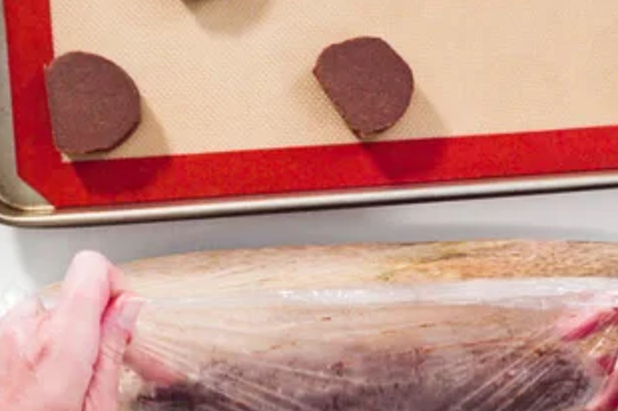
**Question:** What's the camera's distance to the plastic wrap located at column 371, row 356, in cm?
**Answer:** 64.1 cm or so.

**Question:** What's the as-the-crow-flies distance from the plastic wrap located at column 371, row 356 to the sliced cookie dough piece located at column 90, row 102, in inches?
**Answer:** The distance is about 8.1 in.

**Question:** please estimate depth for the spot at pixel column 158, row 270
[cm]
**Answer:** The camera is 69.8 cm from the spot at pixel column 158, row 270.

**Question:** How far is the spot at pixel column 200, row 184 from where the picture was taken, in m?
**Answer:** 0.703 m.

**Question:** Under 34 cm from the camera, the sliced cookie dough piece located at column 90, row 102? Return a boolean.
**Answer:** False

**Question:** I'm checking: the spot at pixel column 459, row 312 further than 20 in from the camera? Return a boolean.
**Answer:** True

